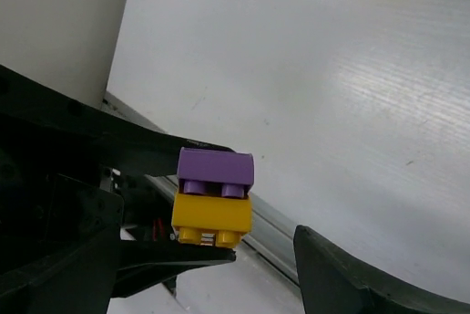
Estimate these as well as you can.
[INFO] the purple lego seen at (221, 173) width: 0.019 m.
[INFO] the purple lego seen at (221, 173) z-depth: 0.150 m.
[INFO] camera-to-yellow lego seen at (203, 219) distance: 0.146 m.
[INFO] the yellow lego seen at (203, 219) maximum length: 0.033 m.
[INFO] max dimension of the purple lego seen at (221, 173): 0.032 m.
